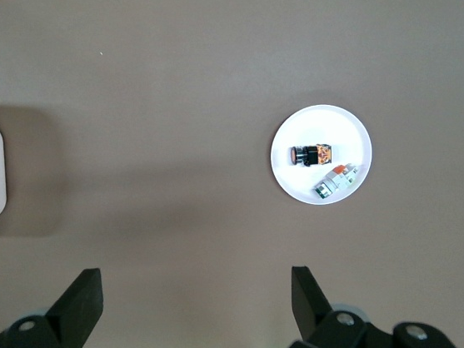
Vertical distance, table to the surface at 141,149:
0.0 cm
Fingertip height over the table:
45.3 cm
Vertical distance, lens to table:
60.7 cm
